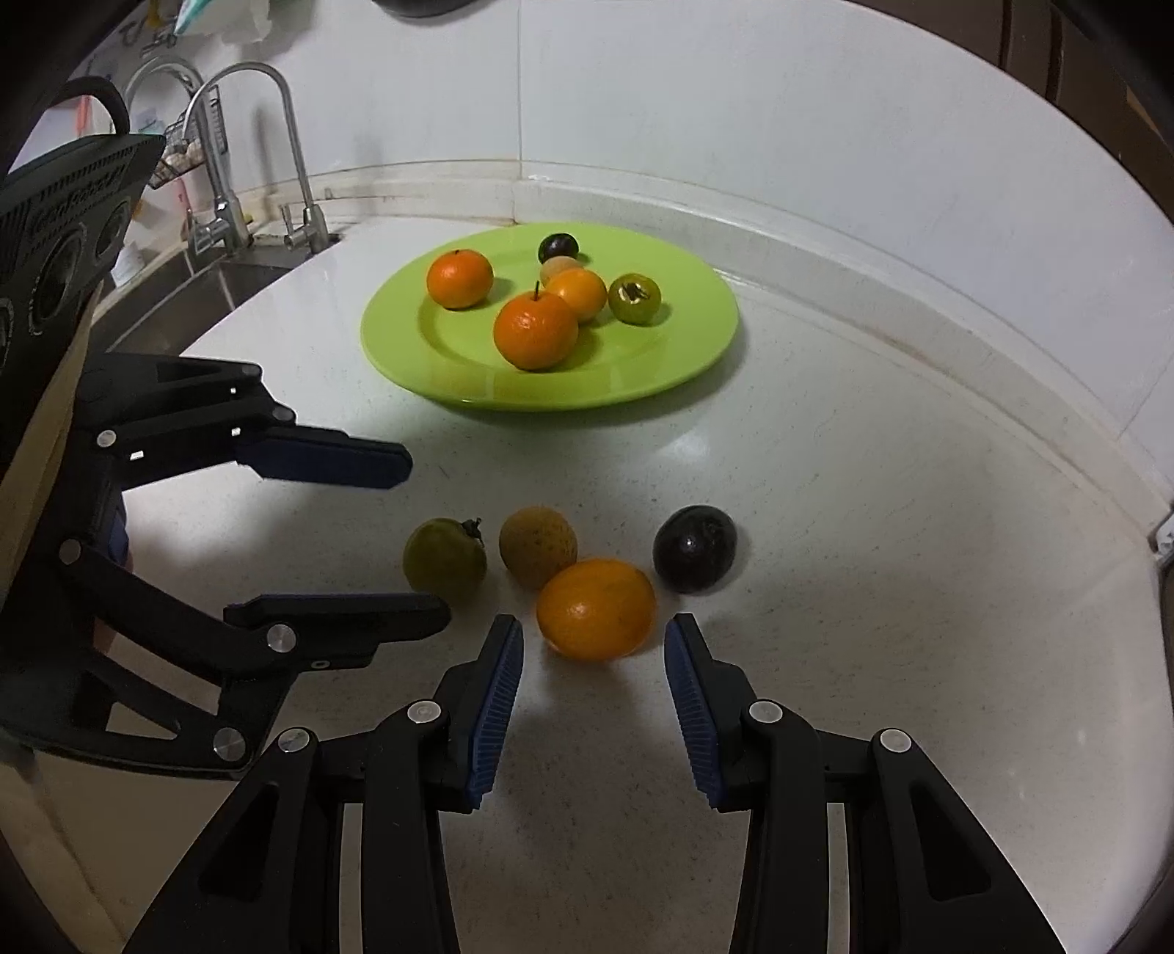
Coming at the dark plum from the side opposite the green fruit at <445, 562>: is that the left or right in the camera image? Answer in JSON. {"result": "right"}
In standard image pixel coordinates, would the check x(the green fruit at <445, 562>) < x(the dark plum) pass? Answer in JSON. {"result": "yes"}
